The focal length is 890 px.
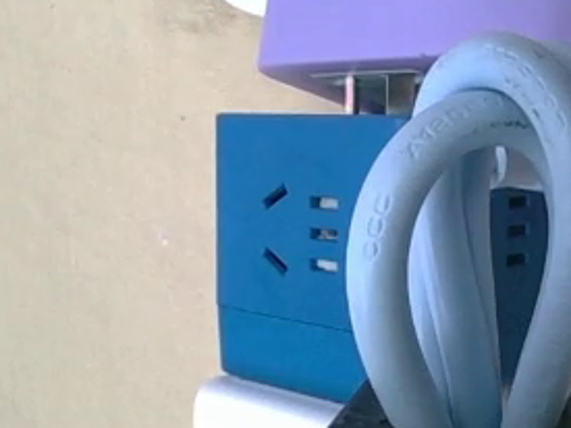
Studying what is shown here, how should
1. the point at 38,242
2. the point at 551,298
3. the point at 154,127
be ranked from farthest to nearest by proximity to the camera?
the point at 38,242
the point at 154,127
the point at 551,298

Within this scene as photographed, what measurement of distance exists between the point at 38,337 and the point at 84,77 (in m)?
0.104

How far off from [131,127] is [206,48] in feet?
0.148

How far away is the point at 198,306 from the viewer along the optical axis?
1.030 feet

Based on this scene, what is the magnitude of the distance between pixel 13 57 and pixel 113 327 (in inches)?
4.32

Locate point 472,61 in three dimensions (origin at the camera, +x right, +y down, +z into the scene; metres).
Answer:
(0.022, -0.018, 0.105)

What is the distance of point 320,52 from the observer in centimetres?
19.5

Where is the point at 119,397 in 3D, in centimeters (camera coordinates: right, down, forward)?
(-5.7, 6.7, 34.7)

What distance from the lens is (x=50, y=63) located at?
14.11 inches

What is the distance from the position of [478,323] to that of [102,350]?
0.838 feet

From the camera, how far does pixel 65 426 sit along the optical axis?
371 mm

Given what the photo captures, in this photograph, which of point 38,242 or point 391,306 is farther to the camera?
point 38,242

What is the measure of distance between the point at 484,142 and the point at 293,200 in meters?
0.075

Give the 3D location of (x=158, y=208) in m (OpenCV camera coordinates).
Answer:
(-0.040, -0.001, 0.324)

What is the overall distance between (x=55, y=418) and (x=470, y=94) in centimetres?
30.5

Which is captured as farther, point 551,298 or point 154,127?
point 154,127

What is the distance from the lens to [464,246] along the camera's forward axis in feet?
0.370

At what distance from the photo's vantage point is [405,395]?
0.111 m

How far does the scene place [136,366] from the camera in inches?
13.36

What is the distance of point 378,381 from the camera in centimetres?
11.1

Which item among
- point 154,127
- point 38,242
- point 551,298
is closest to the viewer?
point 551,298

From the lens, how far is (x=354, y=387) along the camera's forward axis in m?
0.167
